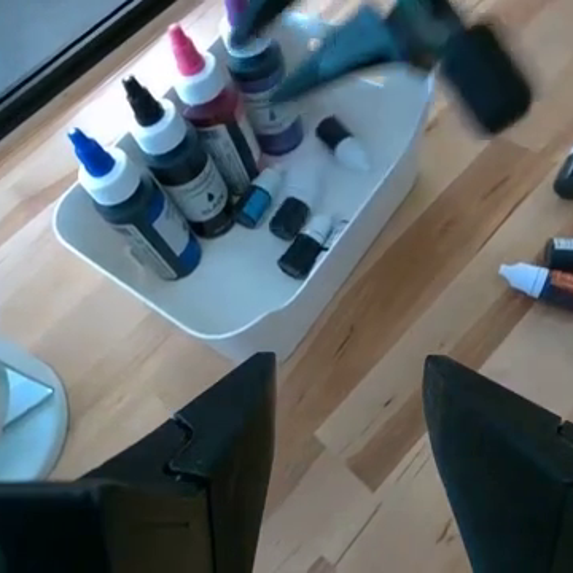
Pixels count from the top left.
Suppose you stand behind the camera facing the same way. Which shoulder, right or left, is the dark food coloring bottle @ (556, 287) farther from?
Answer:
Left.
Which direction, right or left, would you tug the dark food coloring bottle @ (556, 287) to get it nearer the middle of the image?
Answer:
Left.
